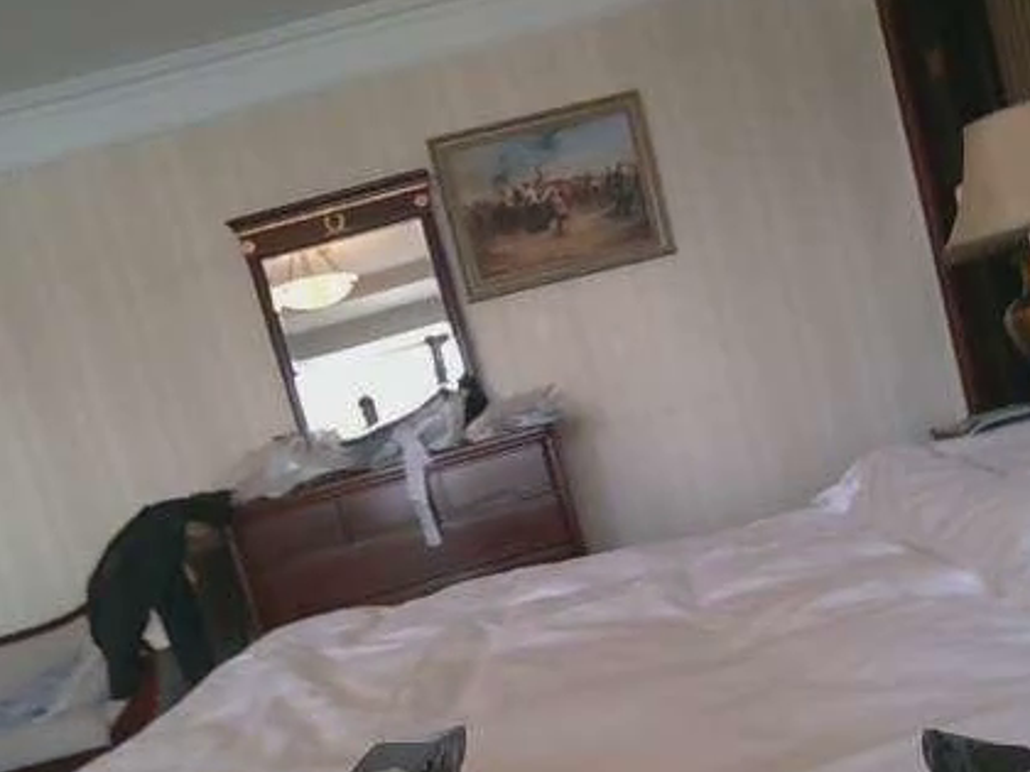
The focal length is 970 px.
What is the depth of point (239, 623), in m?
3.28
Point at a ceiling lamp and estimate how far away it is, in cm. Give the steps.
Pixel: (312, 285)
Edges: (283, 280), (356, 280)
Size in the image = 356 - 283 = 73 px
Actual size ≈ 26.8 cm
Depth = focal length · actual size / size in the image = 970 · 26.8 / 73 = 356.1 cm
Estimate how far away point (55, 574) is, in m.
3.63
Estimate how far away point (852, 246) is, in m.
3.65
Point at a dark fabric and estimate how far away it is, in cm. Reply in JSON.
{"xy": [138, 579], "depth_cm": 286.8}
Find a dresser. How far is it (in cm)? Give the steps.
Pixel: (334, 545)
Edges: (241, 572), (566, 489)
Size in the image = √((566 - 241)² + (572 - 489)²) = 335 px
Actual size ≈ 113.6 cm
Depth = focal length · actual size / size in the image = 970 · 113.6 / 335 = 328.9 cm
